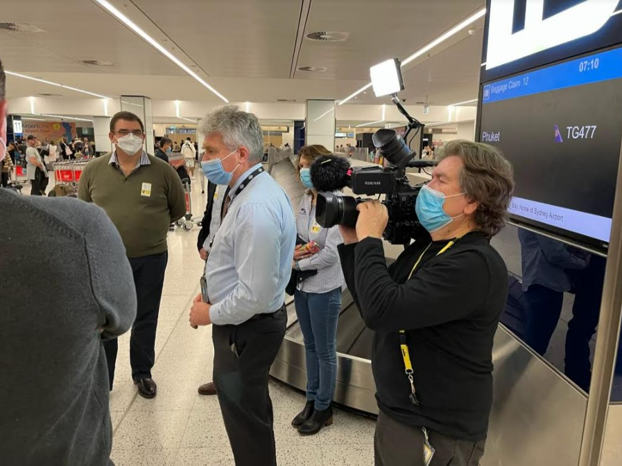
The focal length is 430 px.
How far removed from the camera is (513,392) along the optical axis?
2.01m

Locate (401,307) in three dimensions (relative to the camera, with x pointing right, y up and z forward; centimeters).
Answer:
(26, -21, 123)

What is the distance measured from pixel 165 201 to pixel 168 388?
139cm

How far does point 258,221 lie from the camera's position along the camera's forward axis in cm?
175

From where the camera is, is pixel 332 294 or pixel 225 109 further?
pixel 332 294

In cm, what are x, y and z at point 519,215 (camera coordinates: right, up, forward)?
(95, 8, 196)

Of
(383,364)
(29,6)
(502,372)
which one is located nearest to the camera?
(383,364)

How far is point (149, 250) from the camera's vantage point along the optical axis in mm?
2960

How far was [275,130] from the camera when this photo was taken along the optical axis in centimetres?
4076

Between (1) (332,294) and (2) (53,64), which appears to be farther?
(2) (53,64)

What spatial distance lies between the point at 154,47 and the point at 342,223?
6.44 metres

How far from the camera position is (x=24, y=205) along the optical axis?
65cm

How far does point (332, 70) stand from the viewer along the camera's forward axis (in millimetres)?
8412

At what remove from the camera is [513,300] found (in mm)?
2047

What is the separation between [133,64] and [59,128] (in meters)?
30.9

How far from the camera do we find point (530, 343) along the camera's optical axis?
6.36 ft

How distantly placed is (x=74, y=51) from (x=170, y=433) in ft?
21.8

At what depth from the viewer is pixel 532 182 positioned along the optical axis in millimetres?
1843

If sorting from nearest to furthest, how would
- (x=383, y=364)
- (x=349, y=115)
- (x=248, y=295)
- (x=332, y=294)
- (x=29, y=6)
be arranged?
1. (x=383, y=364)
2. (x=248, y=295)
3. (x=332, y=294)
4. (x=29, y=6)
5. (x=349, y=115)

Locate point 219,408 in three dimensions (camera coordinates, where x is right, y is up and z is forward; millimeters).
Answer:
(-637, -1227, 3022)

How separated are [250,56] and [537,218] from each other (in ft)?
21.0

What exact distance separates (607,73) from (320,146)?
2.02 meters
